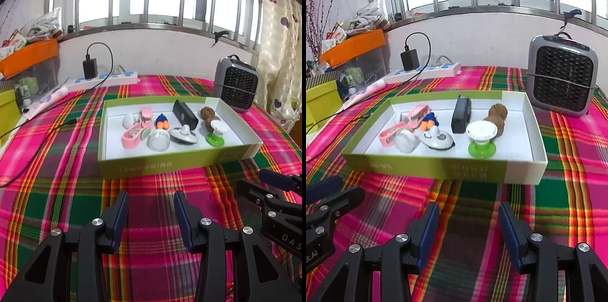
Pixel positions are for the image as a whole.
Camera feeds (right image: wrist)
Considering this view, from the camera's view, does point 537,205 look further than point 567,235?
Yes

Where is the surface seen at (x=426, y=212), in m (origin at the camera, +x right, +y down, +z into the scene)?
(-0.020, 0.039, 0.100)

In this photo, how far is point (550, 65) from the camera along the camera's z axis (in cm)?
19.6

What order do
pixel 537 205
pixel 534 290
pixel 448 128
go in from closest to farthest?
1. pixel 534 290
2. pixel 537 205
3. pixel 448 128

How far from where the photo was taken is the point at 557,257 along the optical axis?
0.186ft

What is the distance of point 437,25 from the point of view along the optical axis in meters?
0.467

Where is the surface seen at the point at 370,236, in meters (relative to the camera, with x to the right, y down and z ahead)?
(-0.089, 0.083, 0.133)

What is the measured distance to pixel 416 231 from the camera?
82mm

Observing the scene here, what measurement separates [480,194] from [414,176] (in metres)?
0.075

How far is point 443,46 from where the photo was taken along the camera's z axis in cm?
52.1

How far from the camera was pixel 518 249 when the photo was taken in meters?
0.066

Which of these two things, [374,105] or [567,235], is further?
[374,105]

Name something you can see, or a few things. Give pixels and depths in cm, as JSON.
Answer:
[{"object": "white-and-green cup", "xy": [481, 138], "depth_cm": 16.7}, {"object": "shallow green-and-white box", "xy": [441, 167], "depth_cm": 15.7}, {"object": "grey fan heater", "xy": [562, 74], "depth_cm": 19.3}]

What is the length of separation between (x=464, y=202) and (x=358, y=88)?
60.3 cm

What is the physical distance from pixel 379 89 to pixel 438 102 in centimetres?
28.8

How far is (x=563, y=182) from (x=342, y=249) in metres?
0.253

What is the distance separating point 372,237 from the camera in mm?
132

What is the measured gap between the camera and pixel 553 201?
0.445 ft
